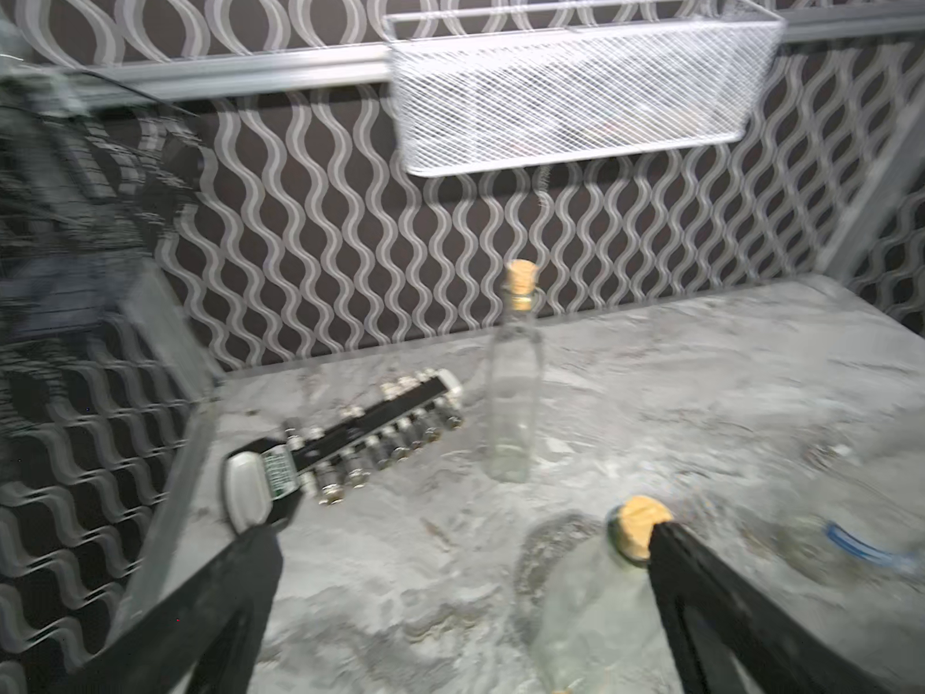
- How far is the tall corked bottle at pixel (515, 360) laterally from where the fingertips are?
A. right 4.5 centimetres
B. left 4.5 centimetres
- A
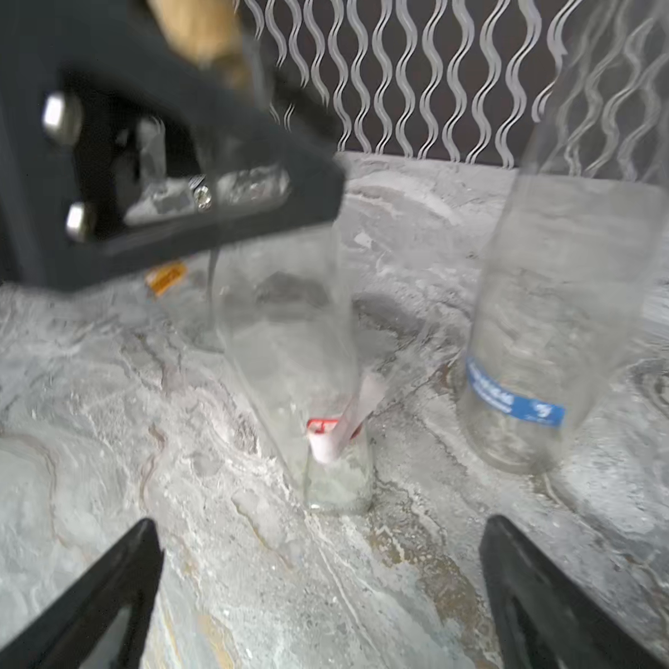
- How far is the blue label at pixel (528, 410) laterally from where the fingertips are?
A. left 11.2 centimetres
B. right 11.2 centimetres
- B
